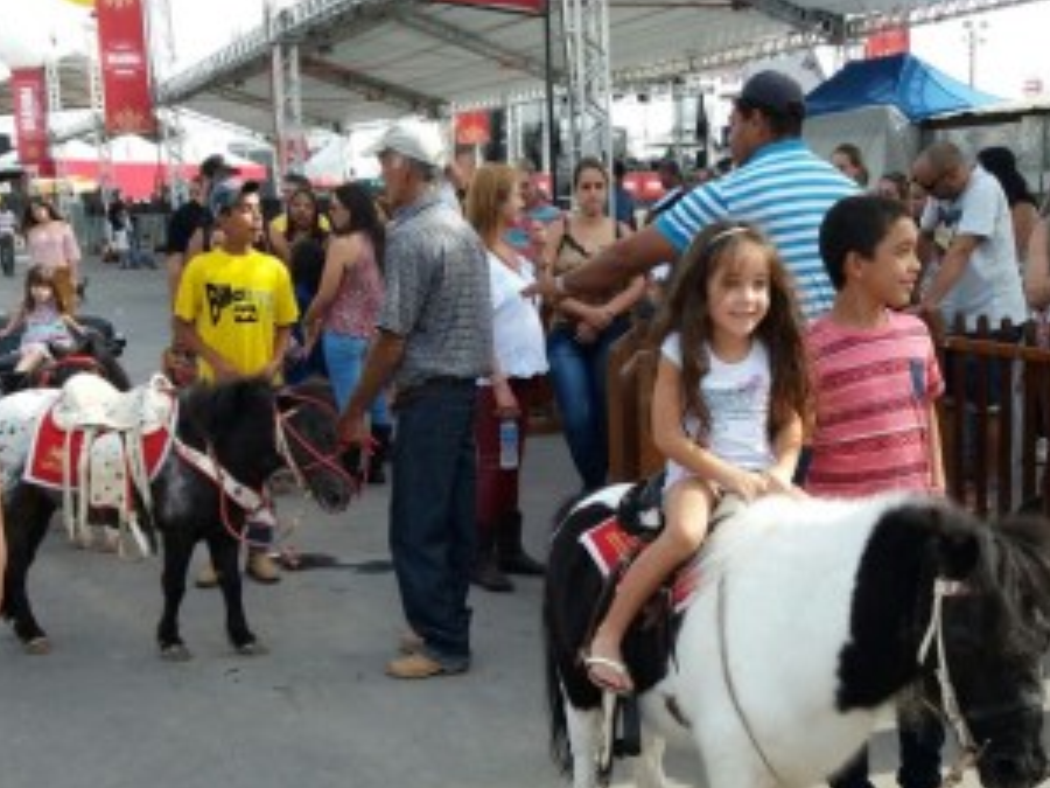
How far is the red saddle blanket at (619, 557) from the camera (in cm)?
377.0
